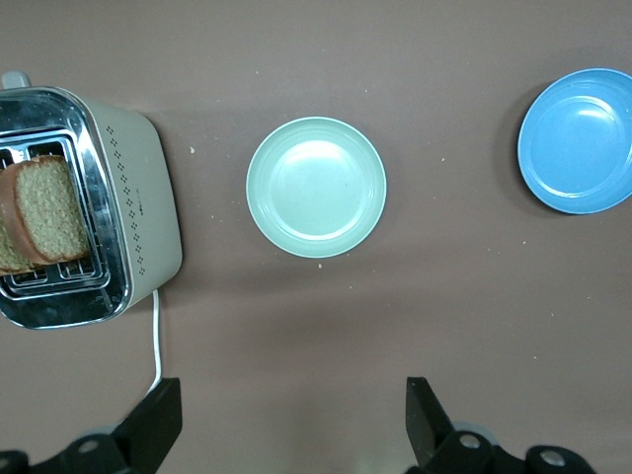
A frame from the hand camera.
From this vantage point, how far off is pixel (251,202)?
about 21.6 inches

Estimate the distance between the camera and pixel (447,281).
about 23.2 inches

Work out how far pixel (547,266) is from the camera's viewpoint.
about 22.9 inches

Depth estimate for pixel (480,38), please.
about 20.7 inches

Measure how far pixel (23,35) and pixel (447,281) are from each other.
about 27.8 inches

How far is pixel (384,198) from me, looking through this camera?
about 21.5 inches

